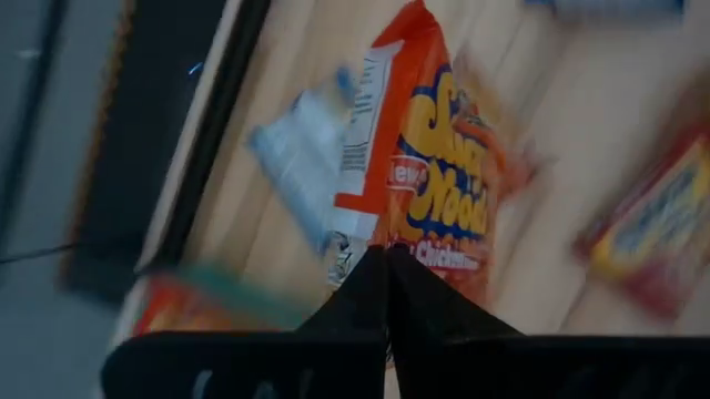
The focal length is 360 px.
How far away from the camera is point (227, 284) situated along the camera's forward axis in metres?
0.369

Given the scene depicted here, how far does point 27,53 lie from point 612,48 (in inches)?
65.19

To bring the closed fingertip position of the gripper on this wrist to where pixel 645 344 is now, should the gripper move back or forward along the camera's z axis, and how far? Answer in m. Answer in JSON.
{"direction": "back", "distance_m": 0.075}

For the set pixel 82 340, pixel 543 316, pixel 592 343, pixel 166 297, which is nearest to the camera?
pixel 592 343

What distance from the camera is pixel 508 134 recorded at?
1.104 ft

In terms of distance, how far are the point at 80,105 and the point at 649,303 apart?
1.556 metres

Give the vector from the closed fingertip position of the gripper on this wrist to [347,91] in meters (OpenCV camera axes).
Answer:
(-0.019, -0.117, 0.205)

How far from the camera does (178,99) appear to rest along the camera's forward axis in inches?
14.65

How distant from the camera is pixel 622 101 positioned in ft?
1.062

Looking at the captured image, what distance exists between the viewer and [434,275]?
3.28 inches

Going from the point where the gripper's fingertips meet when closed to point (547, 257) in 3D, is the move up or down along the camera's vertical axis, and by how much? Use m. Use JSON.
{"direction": "down", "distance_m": 0.035}

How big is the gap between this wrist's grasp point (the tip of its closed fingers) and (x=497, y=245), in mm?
274

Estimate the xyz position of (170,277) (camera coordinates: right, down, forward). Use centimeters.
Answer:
(-17.6, 7.1, 33.6)

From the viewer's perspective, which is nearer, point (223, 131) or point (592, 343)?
point (592, 343)

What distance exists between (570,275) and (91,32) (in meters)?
1.481

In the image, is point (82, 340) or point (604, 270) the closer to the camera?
point (604, 270)

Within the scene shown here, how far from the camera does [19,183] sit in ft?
4.178

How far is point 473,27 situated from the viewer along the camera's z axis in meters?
0.326

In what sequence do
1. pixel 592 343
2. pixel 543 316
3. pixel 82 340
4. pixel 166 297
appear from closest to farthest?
pixel 592 343 < pixel 166 297 < pixel 543 316 < pixel 82 340

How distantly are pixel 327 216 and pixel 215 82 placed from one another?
172 mm

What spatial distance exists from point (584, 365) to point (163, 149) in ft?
1.383

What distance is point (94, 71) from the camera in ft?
3.863

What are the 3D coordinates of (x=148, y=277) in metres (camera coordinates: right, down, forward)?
(-0.199, 0.071, 0.340)

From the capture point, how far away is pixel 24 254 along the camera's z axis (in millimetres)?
1311

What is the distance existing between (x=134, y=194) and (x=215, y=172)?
104 mm

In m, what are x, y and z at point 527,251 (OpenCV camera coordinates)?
(0.166, 0.047, 0.350)
